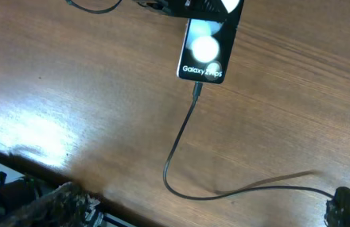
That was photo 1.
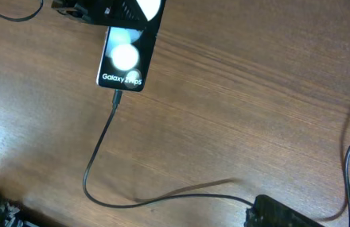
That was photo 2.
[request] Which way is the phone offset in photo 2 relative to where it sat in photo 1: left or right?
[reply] left
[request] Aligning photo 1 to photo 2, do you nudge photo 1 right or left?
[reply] left
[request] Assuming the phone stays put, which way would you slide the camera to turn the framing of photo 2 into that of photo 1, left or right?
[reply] left
